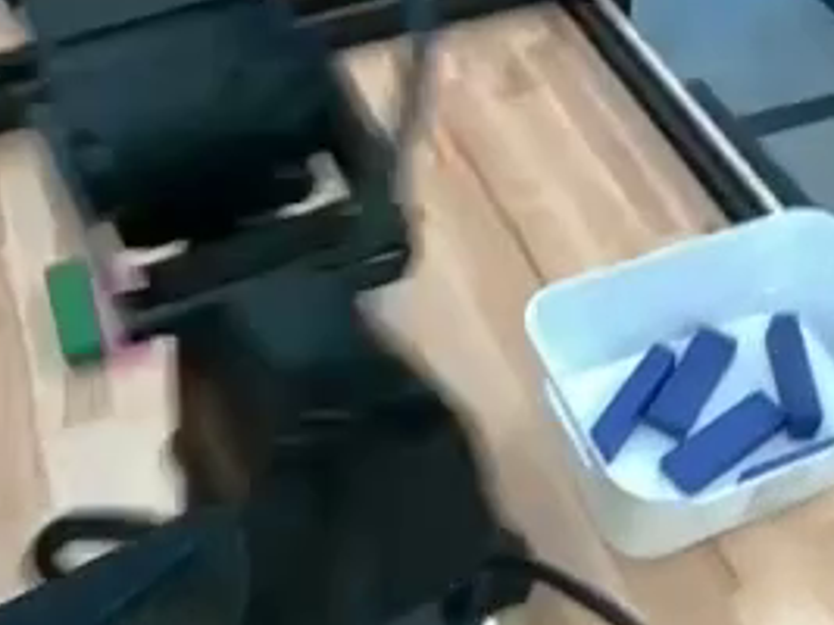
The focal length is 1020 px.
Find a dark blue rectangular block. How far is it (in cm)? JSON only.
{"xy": [623, 410], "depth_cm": 56.6}
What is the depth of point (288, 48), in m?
0.267
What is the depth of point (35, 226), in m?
0.672
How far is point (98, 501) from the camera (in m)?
0.549
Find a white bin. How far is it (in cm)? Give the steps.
Pixel: (788, 264)
Endpoints: (695, 239), (795, 498)
Span in pixels = sqrt((795 - 695)^2 + (498 - 239)^2) = 278 px
Actual span ≈ 15.2 cm
Depth = focal length * actual span / span in pixels = 1020 * 15.2 / 278 = 55.8 cm
